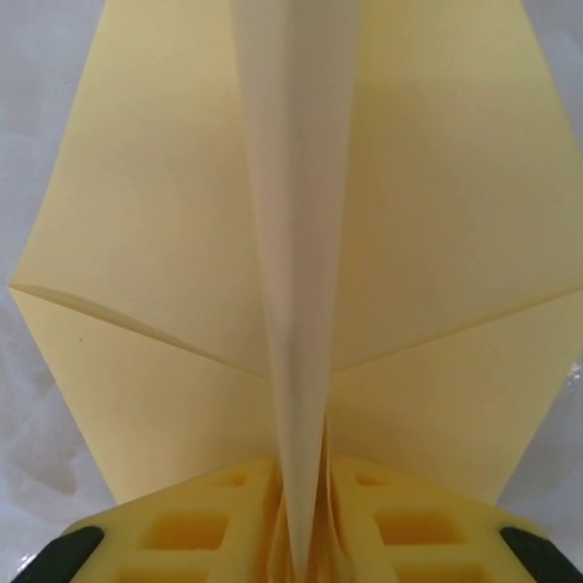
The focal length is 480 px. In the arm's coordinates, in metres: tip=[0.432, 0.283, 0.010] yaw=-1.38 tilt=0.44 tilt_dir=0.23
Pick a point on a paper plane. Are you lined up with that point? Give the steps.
Paper plane: at (446, 243)
Spot straight below the gripper: (303, 477)
Offset right in the picture ≈ 0.028 m
Offset up in the picture ≈ 0.045 m
Picture right, in the arm's axes = (cos(yaw), sin(yaw)) = (cos(-1.38), sin(-1.38)) = (0.190, -0.982)
Picture up, in the arm's axes = (-sin(yaw), cos(yaw)) = (0.982, 0.190)
Move = offset right × picture right + offset up × picture up = 0.028 × (0.190, -0.982) + 0.045 × (0.982, 0.190) = (0.050, -0.019) m
Goal = tip + move = (0.432, 0.283) + (0.050, -0.019) = (0.482, 0.264) m
Length of the move = √(0.050² + (-0.019)²) = 0.053 m
Lined up (within 0.02 m)? 0.053 ≥ 0.02, so no
